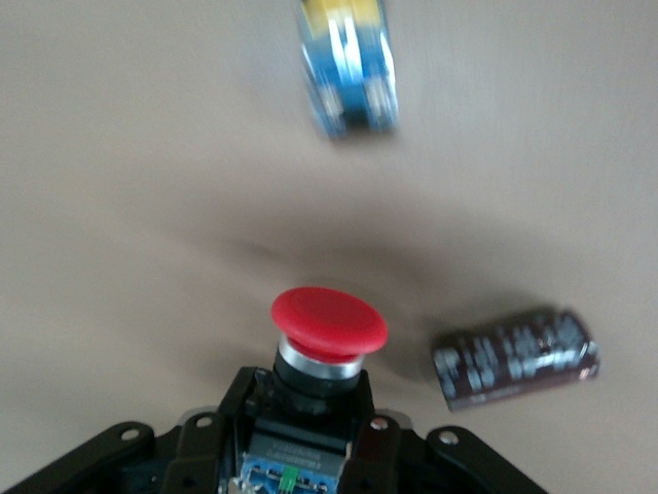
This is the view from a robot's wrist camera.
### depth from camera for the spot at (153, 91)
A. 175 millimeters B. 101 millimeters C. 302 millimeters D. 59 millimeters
A

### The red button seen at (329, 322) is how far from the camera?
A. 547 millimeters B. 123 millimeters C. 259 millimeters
B

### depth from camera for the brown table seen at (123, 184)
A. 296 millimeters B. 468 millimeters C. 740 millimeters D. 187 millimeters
D

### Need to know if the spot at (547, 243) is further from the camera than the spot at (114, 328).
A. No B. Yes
A

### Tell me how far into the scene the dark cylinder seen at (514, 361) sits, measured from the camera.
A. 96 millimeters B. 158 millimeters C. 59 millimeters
B

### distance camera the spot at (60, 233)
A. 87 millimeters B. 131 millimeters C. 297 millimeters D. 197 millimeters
D

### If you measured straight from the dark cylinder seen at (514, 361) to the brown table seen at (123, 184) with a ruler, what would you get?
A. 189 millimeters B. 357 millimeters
A

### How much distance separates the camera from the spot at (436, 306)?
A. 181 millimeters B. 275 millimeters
A

